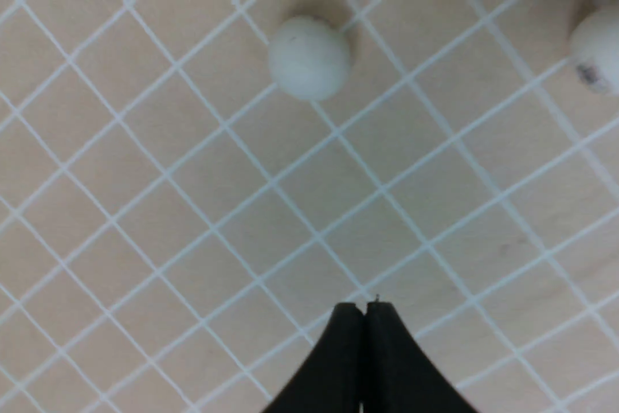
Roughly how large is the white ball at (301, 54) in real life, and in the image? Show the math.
Physical span ~ 4.0 cm
Edge pixels: (274, 36), (343, 84)
Span in the image = sqrt((343 - 274)**2 + (84 - 36)**2) = 84 px
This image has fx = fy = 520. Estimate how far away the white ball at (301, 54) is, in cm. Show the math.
Distance from the camera = focal length * physical span / span in the image = 520 * 4.0 / 84 = 24.8 cm
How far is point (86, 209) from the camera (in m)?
0.31
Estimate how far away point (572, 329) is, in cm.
28.7
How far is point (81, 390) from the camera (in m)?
0.35
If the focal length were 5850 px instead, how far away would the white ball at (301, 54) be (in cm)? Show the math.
Distance from the camera = focal length * physical span / span in the image = 5850 * 4.0 / 84 = 278.6 cm
